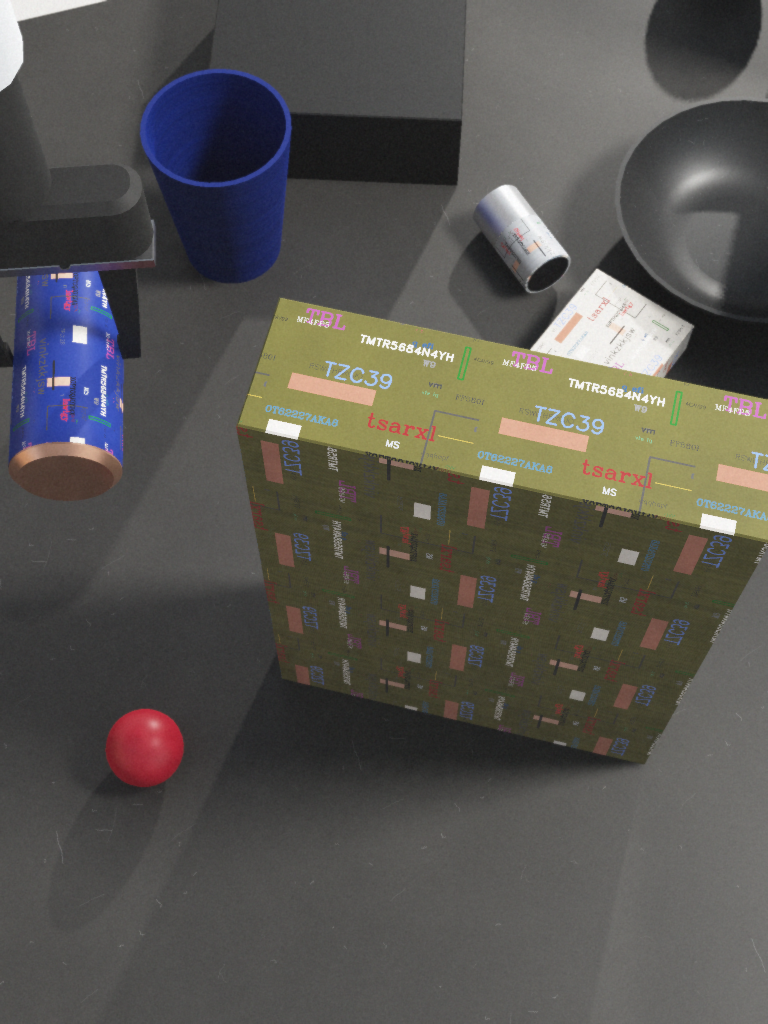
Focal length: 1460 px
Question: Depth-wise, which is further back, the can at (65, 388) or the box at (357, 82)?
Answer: box

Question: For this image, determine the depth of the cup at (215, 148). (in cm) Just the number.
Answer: 88.7

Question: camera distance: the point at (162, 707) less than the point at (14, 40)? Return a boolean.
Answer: false

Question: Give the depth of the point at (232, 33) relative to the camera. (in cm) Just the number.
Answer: 91.6

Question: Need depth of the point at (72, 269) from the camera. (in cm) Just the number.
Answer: 64.1

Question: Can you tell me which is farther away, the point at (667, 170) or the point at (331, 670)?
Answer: point at (667, 170)

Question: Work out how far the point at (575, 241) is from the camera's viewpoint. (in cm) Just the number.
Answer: 92.3

